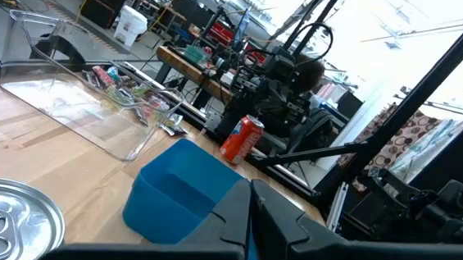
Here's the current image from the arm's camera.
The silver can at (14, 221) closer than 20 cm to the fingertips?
nope
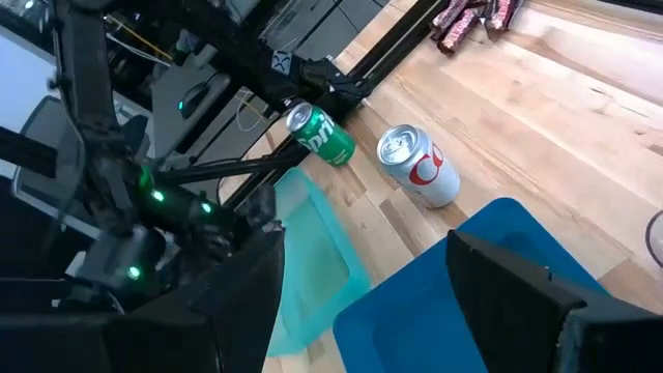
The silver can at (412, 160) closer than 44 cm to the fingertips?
yep
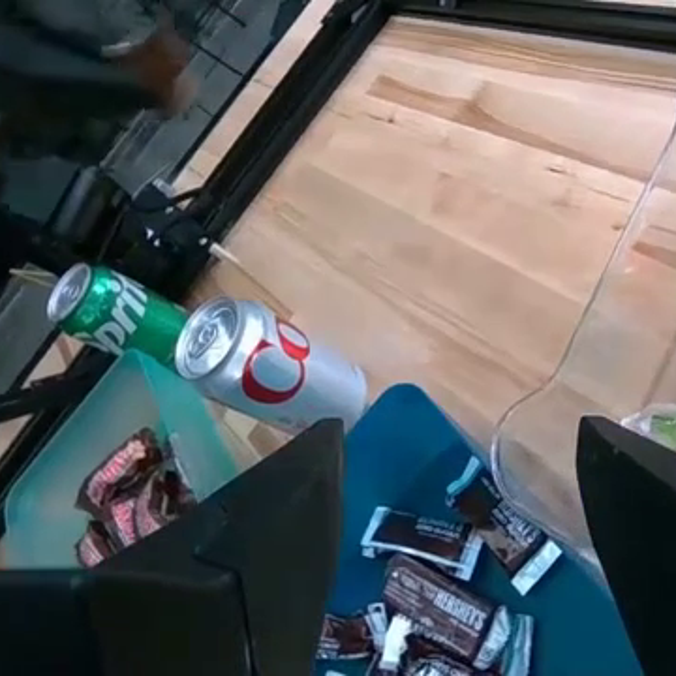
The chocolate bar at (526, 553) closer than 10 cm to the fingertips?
nope
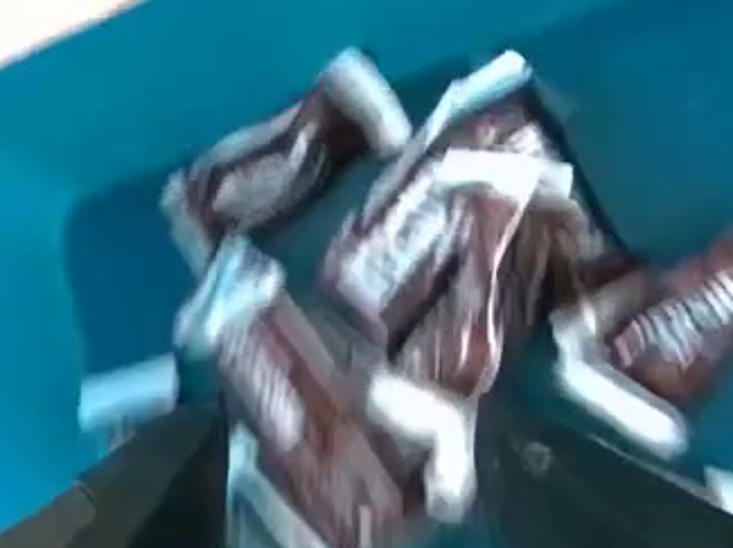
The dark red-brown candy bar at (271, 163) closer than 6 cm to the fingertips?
nope
